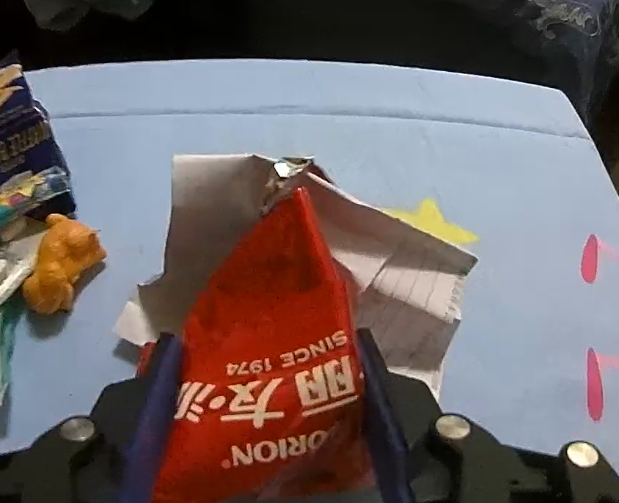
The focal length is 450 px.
> Which of pixel column 293, row 20 and the red snack bag at pixel column 273, row 372 is at the front, depth-wise?
red snack bag at pixel column 273, row 372
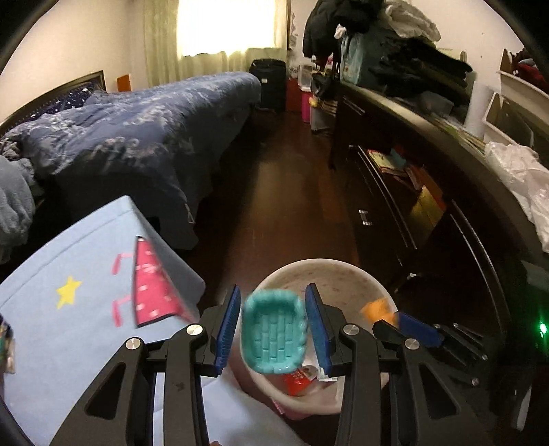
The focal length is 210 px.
> Which of the teal tray at pixel column 272, row 334 and pixel column 112, row 308 is at the front, depth-wise?
teal tray at pixel column 272, row 334
